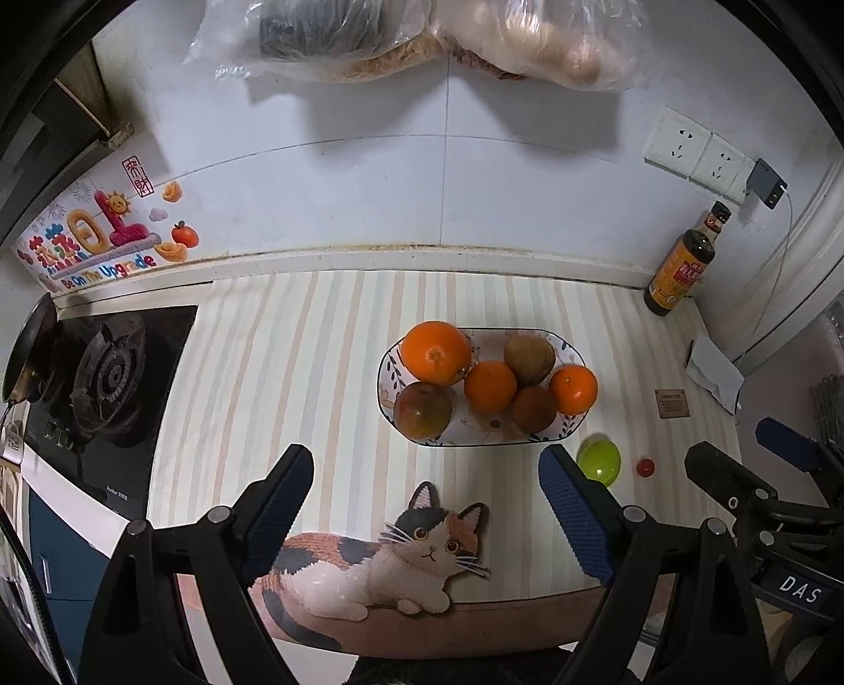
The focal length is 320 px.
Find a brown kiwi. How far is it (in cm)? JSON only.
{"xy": [531, 358], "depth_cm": 36.4}
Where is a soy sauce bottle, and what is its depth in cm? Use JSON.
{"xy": [692, 253], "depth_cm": 34.8}
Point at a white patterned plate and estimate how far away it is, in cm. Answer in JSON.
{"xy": [470, 429], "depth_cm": 38.0}
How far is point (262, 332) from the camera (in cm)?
45.6
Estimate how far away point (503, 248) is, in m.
0.474
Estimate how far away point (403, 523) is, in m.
0.337
